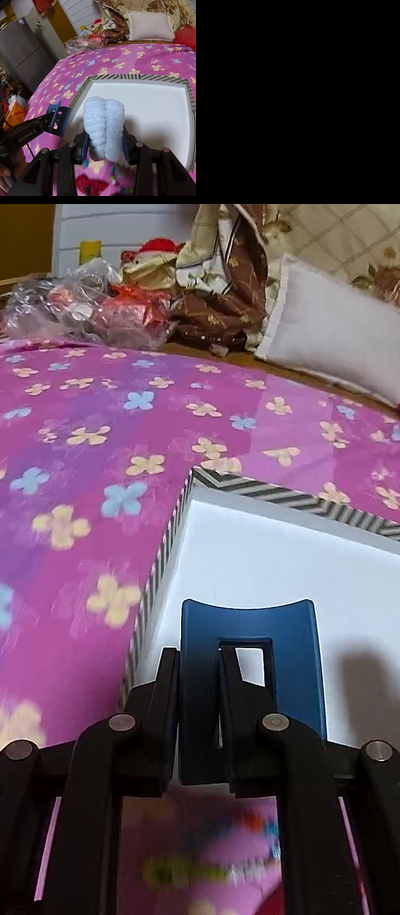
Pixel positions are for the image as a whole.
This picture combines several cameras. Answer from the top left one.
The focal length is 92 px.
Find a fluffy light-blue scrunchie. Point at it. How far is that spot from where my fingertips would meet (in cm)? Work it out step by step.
Where the fingertips would meet: at (104, 128), depth ≈ 12.9 cm
Fluffy light-blue scrunchie: at (104, 123), depth ≈ 9.4 cm
Ahead = object depth − fingertip depth = 9.4 − 12.9 = -3.5 cm
Right of the fingertips ≈ 0.0 cm
Down from the fingertips ≈ -1.5 cm
Total distance = √(ahead² + right² + down²) = √((-3.5)² + 0.0² + (-1.5)²) = 3.8 cm
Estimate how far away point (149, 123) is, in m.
0.186
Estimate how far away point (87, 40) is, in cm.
74.0
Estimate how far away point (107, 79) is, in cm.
30.3
